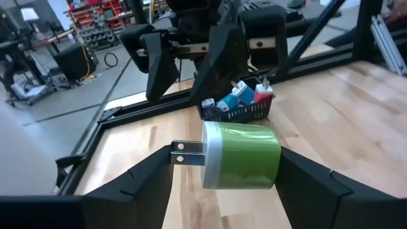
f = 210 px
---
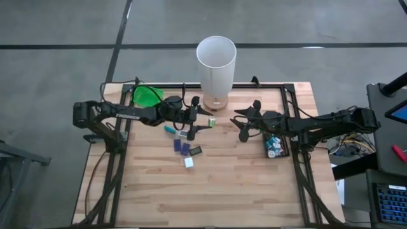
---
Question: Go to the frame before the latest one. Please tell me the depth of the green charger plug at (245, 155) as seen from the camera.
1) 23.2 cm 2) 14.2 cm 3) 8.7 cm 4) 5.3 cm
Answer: 3)

